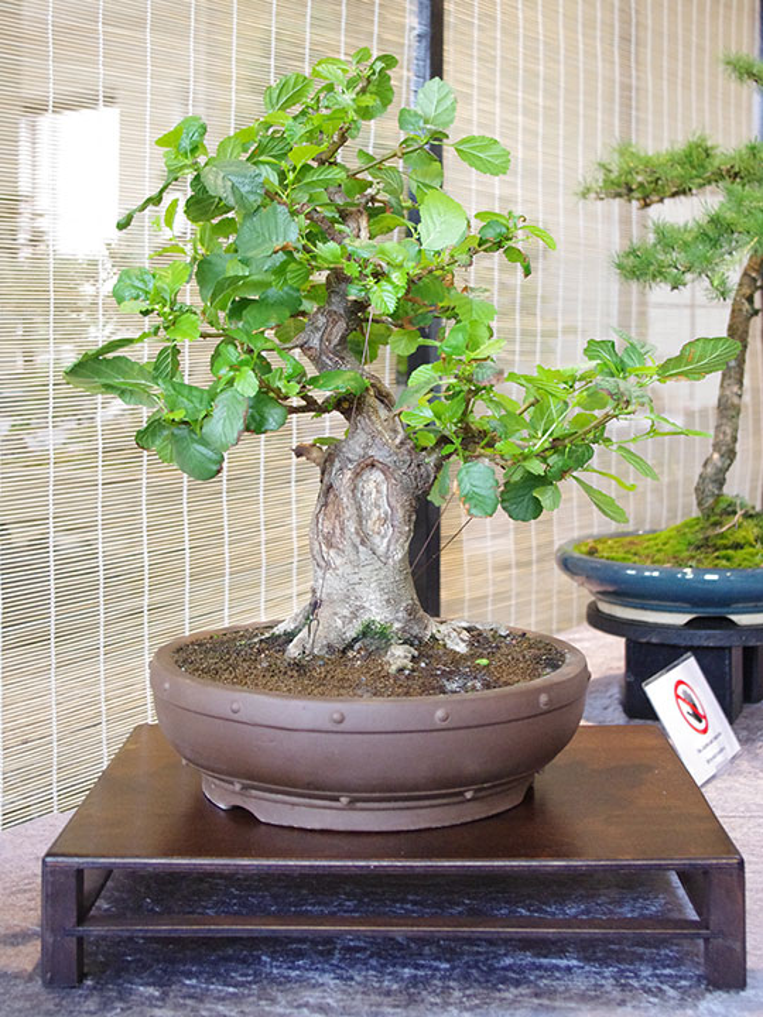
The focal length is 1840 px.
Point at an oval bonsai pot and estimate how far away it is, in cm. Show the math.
Position in the image: (368, 745)
Edge pixels: (173, 745), (563, 745)
Span in pixels = 563 - 173 = 390 px
Actual span: about 35.6 cm
Distance from the camera = focal length * actual span / span in pixels = 1840 * 35.6 / 390 = 168.0 cm
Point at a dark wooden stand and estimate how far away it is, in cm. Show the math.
Position in the image: (529, 838)
Edge pixels: (43, 860), (732, 849)
Span in pixels = sqrt((732 - 43)^2 + (860 - 849)^2) = 689 px
Actual span: about 62.4 cm
Distance from the camera = focal length * actual span / span in pixels = 1840 * 62.4 / 689 = 166.6 cm
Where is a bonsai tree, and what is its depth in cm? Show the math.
Position in the image: (327, 325)
Edge pixels: (185, 122), (513, 517)
Span in pixels = sqrt((513 - 185)^2 + (517 - 122)^2) = 513 px
Actual span: about 48.1 cm
Distance from the camera = focal length * actual span / span in pixels = 1840 * 48.1 / 513 = 172.5 cm
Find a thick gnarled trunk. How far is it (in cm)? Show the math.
Position in the image: (359, 507)
Edge pixels: (339, 284), (356, 634)
Span in pixels = sqrt((356 - 339)^2 + (634 - 284)^2) = 350 px
Actual span: about 35.2 cm
Distance from the camera = focal length * actual span / span in pixels = 1840 * 35.2 / 350 = 185.1 cm
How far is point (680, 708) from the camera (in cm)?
241.4
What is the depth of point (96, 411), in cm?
225.0
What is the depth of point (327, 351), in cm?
183.7
